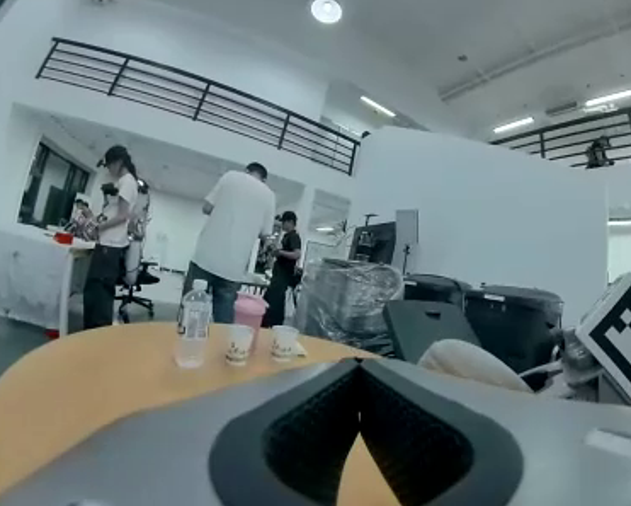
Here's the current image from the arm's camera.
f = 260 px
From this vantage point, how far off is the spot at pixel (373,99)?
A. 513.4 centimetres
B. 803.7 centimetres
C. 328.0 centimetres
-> A.
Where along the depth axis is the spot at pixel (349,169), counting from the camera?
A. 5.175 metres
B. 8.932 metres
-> A.
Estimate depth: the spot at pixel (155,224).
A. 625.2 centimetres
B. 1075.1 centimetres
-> A.
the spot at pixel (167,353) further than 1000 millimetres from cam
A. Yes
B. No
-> B.
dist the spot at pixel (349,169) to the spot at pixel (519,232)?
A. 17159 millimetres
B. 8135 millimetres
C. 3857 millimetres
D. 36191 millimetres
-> C.
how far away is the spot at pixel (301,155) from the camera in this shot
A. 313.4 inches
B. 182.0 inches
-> B.
